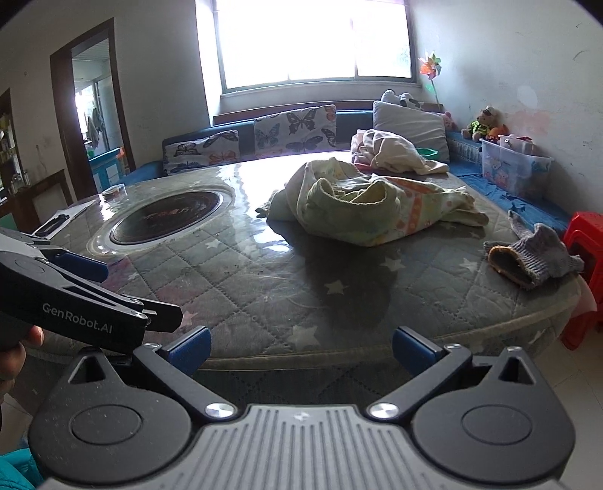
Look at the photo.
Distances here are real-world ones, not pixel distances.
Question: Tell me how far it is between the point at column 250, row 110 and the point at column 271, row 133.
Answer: 0.52 metres

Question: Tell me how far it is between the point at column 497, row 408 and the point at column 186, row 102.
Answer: 2.46 metres

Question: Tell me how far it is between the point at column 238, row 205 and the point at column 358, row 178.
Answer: 0.22 metres

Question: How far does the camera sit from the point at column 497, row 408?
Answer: 0.05 metres

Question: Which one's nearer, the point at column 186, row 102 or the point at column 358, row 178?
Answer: the point at column 358, row 178

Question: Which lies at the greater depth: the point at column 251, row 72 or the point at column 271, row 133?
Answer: the point at column 251, row 72

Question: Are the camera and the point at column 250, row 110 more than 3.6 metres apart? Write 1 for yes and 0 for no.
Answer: 0

